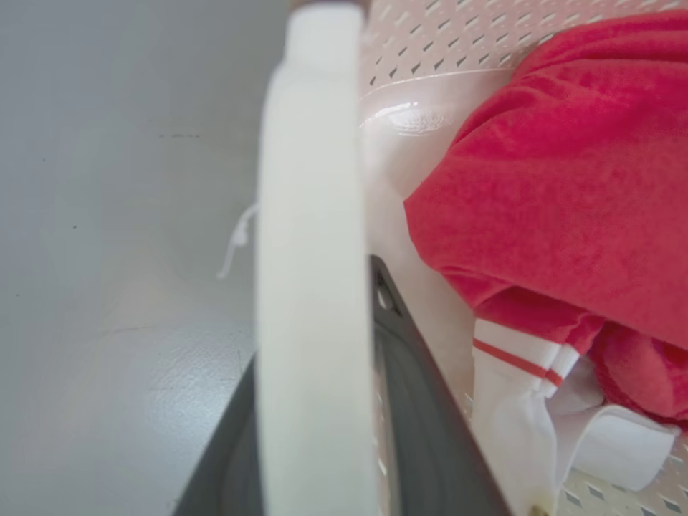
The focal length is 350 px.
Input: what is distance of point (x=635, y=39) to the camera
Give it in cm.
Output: I'd say 12.4 cm.
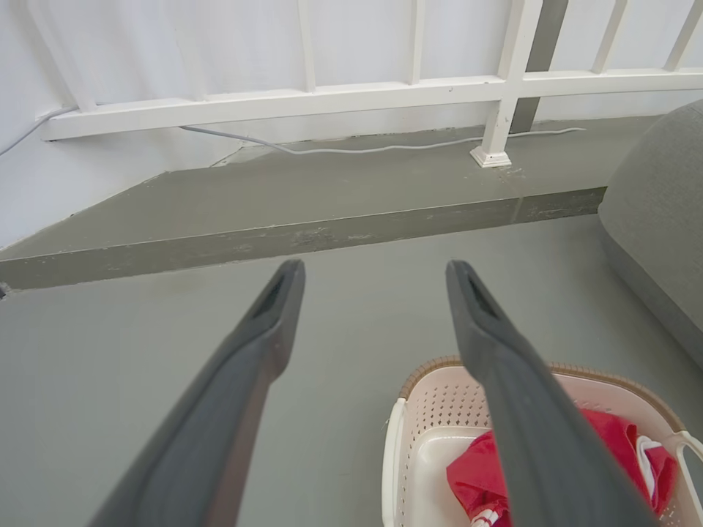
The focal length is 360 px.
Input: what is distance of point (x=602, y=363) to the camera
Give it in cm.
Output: I'd say 52.7 cm.
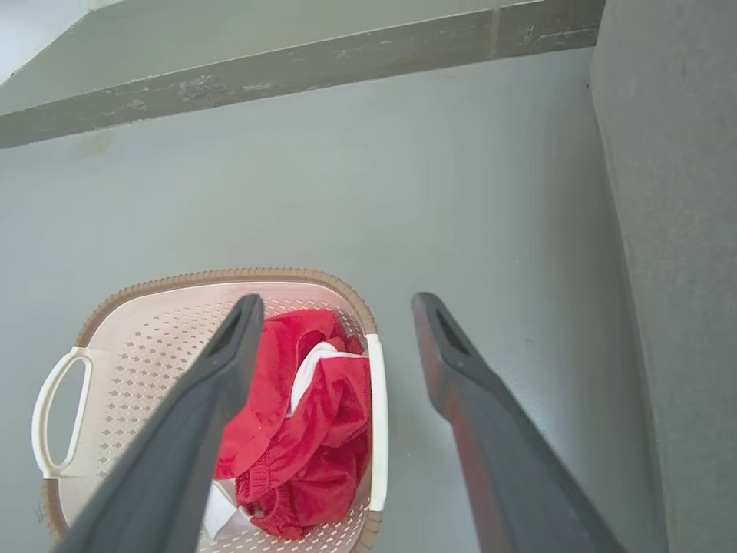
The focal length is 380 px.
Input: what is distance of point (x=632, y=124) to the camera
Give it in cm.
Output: I'd say 27.2 cm.
